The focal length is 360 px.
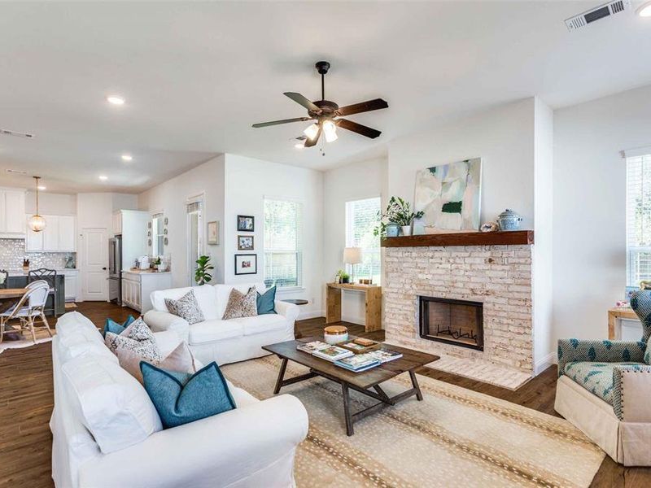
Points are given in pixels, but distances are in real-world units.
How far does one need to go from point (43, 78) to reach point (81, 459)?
3485 mm

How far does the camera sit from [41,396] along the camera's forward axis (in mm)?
3368

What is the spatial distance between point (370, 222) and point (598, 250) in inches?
130

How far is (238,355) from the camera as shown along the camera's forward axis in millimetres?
4280

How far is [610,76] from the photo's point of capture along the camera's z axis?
3417 millimetres

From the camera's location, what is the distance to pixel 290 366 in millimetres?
4139

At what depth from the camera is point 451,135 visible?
180 inches

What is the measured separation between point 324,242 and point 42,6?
17.8ft

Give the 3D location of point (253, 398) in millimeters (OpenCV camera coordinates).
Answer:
(-428, 921, 2143)

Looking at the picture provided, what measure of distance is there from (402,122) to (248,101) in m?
1.91

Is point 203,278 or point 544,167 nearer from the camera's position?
point 544,167

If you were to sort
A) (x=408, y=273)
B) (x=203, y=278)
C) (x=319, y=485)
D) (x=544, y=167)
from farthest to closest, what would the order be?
1. (x=203, y=278)
2. (x=408, y=273)
3. (x=544, y=167)
4. (x=319, y=485)

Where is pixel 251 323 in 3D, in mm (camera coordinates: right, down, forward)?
(-904, 964, 4384)

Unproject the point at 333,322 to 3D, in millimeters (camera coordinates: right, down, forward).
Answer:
(144, 1441, 6613)

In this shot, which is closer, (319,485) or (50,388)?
(319,485)

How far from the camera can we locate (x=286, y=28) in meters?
2.60

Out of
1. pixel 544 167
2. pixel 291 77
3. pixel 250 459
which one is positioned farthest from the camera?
pixel 544 167

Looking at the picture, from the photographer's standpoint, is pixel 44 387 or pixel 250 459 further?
pixel 44 387

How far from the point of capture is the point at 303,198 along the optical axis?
6.94m

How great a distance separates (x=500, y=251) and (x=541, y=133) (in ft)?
4.51

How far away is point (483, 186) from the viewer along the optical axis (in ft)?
13.9

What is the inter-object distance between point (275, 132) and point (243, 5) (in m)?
2.51

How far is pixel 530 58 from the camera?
308 centimetres
